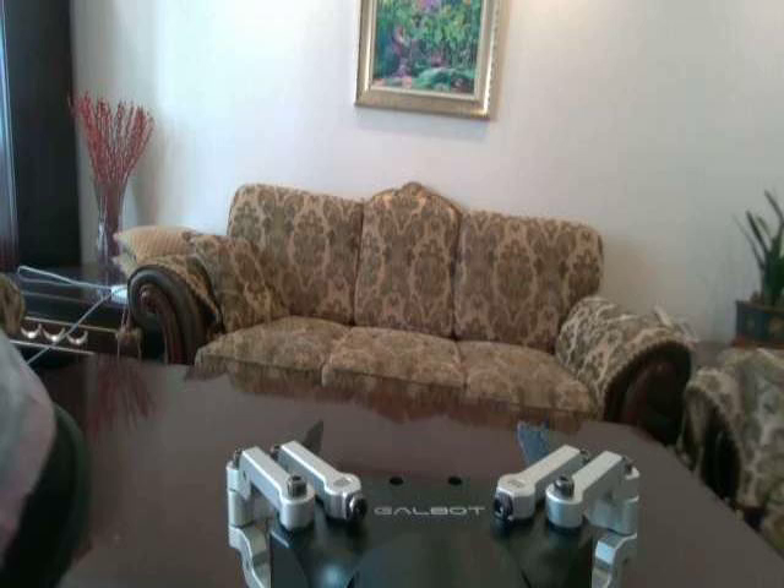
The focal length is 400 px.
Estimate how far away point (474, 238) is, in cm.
213.8
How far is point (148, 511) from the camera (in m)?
0.653
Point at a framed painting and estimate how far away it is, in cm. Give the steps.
Position in the image: (425, 49)
Edge pixels: (360, 47), (494, 59)
Apparent size = sqrt((494 - 360)^2 + (59 - 47)^2) = 135 px
Physical size ≈ 78.9 cm
Distance = focal length * physical size / apparent size = 400 * 78.9 / 135 = 233.8 cm
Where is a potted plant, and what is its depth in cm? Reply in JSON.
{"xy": [761, 315], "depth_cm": 207.9}
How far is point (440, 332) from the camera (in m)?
2.121
